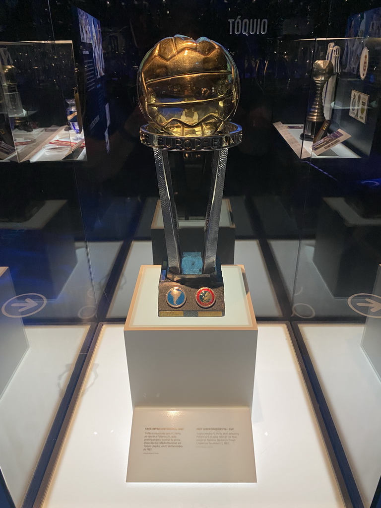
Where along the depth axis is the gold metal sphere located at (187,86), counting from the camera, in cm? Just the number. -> 97.4
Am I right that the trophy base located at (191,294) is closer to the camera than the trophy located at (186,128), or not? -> no
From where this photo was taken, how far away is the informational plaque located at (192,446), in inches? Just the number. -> 47.0
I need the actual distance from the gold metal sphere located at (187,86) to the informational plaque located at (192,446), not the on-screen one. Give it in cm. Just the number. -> 78.0
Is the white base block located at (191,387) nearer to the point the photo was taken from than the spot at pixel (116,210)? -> yes
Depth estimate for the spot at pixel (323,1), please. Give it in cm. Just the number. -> 120.3
